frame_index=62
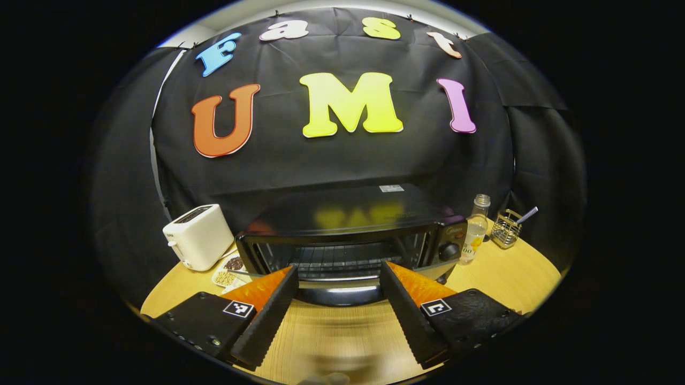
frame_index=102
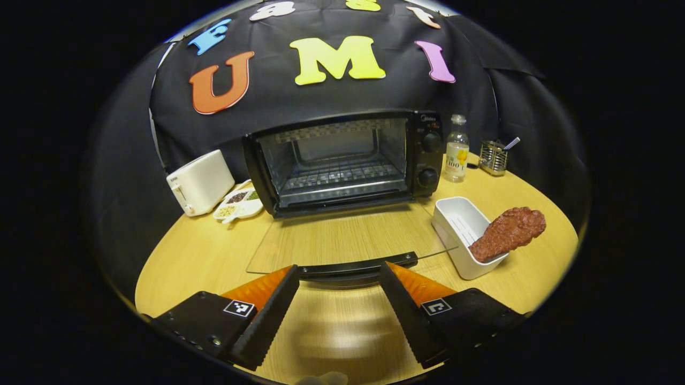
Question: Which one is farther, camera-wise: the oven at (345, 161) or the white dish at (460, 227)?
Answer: the oven

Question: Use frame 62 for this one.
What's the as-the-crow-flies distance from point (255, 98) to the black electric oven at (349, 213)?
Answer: about 22.5 in

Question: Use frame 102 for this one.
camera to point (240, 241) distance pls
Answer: about 11.3 in

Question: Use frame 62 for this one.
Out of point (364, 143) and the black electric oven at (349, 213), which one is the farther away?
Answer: point (364, 143)

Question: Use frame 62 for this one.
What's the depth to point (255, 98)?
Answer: about 18.0 in

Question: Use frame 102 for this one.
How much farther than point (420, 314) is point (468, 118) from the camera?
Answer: about 20.3 in

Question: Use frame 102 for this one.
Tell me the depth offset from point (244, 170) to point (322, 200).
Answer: about -10.5 in

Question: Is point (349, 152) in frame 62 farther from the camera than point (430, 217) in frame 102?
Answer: yes

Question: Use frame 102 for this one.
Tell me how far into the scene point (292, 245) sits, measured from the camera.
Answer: about 10.5 in

